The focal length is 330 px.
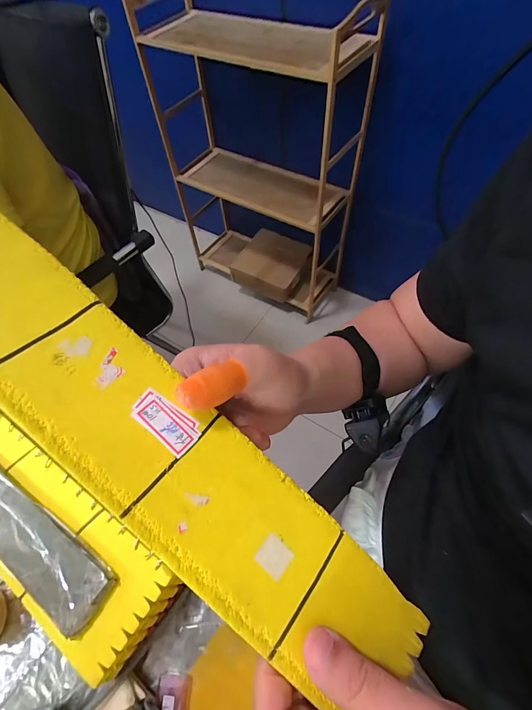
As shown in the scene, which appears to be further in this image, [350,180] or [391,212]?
[391,212]

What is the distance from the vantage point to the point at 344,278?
1.525m

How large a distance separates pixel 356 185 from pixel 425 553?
46.63 inches

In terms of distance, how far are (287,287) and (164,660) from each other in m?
1.225

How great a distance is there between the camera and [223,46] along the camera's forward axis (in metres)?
0.885

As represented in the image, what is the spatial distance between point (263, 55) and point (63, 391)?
1049 millimetres

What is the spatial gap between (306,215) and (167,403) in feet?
3.483

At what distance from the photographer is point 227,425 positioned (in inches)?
7.35

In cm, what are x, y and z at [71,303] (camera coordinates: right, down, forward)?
(-11.0, -2.8, 18.8)

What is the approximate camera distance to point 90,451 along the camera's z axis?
0.155 metres

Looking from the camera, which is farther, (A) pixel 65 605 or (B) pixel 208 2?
(B) pixel 208 2

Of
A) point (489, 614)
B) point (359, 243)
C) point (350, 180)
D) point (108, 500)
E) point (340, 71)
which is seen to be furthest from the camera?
point (359, 243)

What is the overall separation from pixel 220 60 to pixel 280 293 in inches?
27.63

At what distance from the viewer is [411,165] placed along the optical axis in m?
1.198

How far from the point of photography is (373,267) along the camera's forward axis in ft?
4.939

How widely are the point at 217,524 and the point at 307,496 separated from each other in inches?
2.14

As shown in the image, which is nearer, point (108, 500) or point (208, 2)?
point (108, 500)

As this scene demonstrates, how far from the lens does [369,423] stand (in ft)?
1.019

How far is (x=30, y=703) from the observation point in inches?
8.91

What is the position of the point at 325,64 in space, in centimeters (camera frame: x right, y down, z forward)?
(13.2, -64.8, 81.4)

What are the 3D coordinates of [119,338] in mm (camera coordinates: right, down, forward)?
(-84, -8, 188)

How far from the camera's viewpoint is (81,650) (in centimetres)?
20.1

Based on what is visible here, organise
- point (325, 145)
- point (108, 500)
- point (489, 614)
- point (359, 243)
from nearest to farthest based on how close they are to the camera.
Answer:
point (108, 500)
point (489, 614)
point (325, 145)
point (359, 243)
